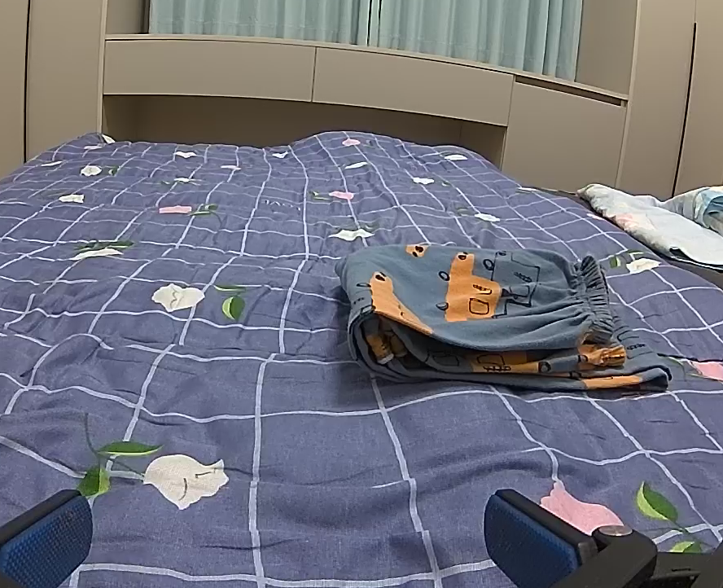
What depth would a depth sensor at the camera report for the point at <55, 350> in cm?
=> 34 centimetres
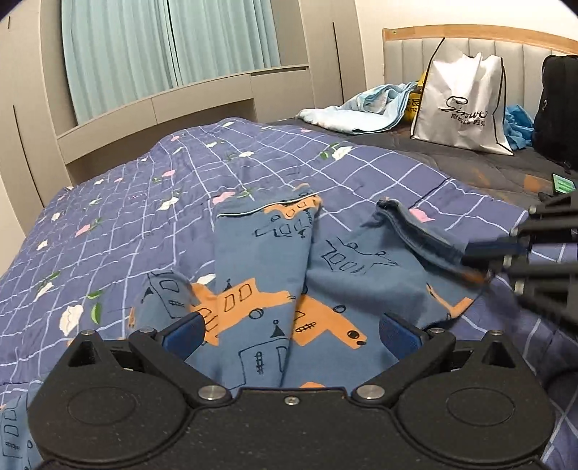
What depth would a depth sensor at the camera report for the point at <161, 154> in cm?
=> 93 centimetres
